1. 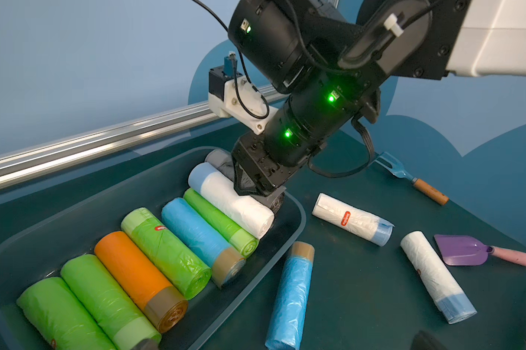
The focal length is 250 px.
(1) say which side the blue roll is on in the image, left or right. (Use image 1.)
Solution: left
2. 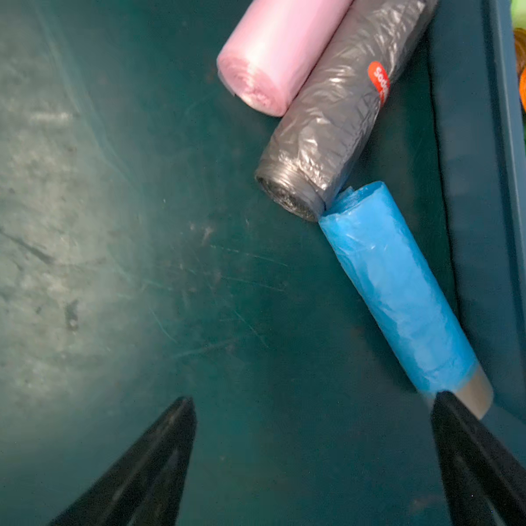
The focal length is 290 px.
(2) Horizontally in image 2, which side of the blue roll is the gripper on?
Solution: left
